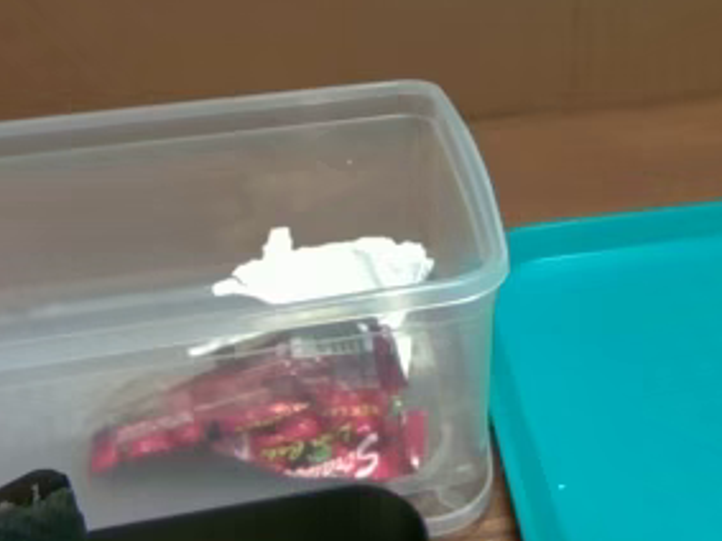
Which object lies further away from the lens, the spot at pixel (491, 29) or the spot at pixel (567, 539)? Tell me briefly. Looks like the spot at pixel (491, 29).
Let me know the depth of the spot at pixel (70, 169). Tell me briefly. Somewhere near 41.1 cm.
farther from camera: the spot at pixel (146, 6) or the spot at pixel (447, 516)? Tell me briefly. The spot at pixel (146, 6) is the farther one.
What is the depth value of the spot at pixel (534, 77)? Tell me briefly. It's 60.1 cm away.
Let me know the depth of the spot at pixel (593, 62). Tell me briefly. Its depth is about 59.5 cm.
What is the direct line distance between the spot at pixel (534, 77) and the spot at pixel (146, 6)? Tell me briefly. About 27.5 cm apart.
